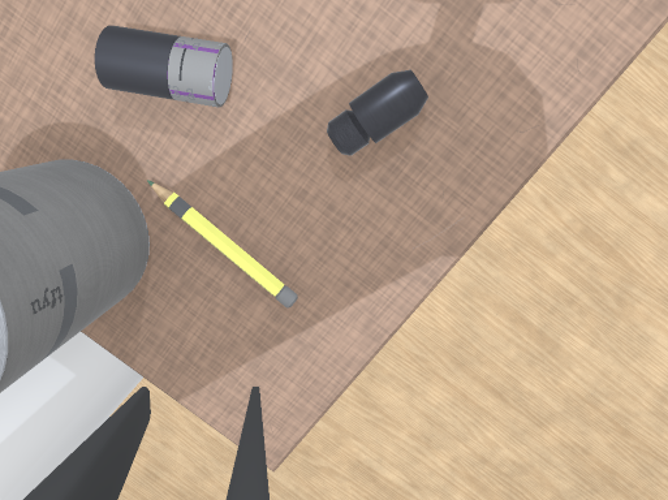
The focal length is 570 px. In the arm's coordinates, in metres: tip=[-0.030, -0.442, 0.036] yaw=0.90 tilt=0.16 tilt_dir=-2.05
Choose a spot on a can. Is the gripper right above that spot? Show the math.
Can: at (7, 277)
Going straight down, the gripper lands at: (280, 274)
Gap right in the picture ≈ -0.064 m
Gap up in the picture ≈ 0.028 m
Picture right, in the arm's axes = (cos(yaw), sin(yaw)) = (cos(0.90), sin(0.90)) = (0.622, 0.783)
Picture up, in the arm's axes = (-sin(yaw), cos(yaw)) = (-0.783, 0.622)
Move = gap right × picture right + gap up × picture up = -0.064 × (0.622, 0.783) + 0.028 × (-0.783, 0.622) = (-0.062, -0.033) m
Target = tip + move = (-0.030, -0.442) + (-0.062, -0.033) = (-0.092, -0.475) m
Length of the move = √((-0.062)² + (-0.033)²) = 0.070 m
Lined up (within 0.02 m)? 0.070 ≥ 0.02, so no
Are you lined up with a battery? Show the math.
Battery: at (164, 65)
Going straight down, the gripper lands at: (280, 274)
Gap right in the picture ≈ -0.041 m
Gap up in the picture ≈ 0.092 m
Picture right, in the arm's axes = (cos(yaw), sin(yaw)) = (cos(0.90), sin(0.90)) = (0.622, 0.783)
Picture up, in the arm's axes = (-sin(yaw), cos(yaw)) = (-0.783, 0.622)
Move = gap right × picture right + gap up × picture up = -0.041 × (0.622, 0.783) + 0.092 × (-0.783, 0.622) = (-0.098, 0.025) m
Target = tip + move = (-0.030, -0.442) + (-0.098, 0.025) = (-0.128, -0.417) m
Length of the move = √((-0.098)² + 0.025²) = 0.101 m
Lined up (within 0.02 m)? 0.101 ≥ 0.02, so no
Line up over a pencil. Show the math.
Pencil: at (225, 245)
Going straight down, the gripper lands at: (280, 274)
Gap right in the picture ≈ -0.025 m
Gap up in the picture ≈ 0.015 m
Picture right, in the arm's axes = (cos(yaw), sin(yaw)) = (cos(0.90), sin(0.90)) = (0.622, 0.783)
Picture up, in the arm's axes = (-sin(yaw), cos(yaw)) = (-0.783, 0.622)
Move = gap right × picture right + gap up × picture up = -0.025 × (0.622, 0.783) + 0.015 × (-0.783, 0.622) = (-0.027, -0.010) m
Target = tip + move = (-0.030, -0.442) + (-0.027, -0.010) = (-0.057, -0.452) m
Length of the move = √((-0.027)² + (-0.010)²) = 0.029 m
Already lined up (within 0.02 m)? 0.029 ≥ 0.02, so no
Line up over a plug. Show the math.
Plug: at (378, 112)
Going straight down, the gripper lands at: (280, 274)
Gap right in the picture ≈ 0.044 m
Gap up in the picture ≈ 0.075 m
Picture right, in the arm's axes = (cos(yaw), sin(yaw)) = (cos(0.90), sin(0.90)) = (0.622, 0.783)
Picture up, in the arm's axes = (-sin(yaw), cos(yaw)) = (-0.783, 0.622)
Move = gap right × picture right + gap up × picture up = 0.044 × (0.622, 0.783) + 0.075 × (-0.783, 0.622) = (-0.031, 0.081) m
Target = tip + move = (-0.030, -0.442) + (-0.031, 0.081) = (-0.061, -0.361) m
Length of the move = √((-0.031)² + 0.081²) = 0.087 m
Already lined up (within 0.02 m)? 0.087 ≥ 0.02, so no
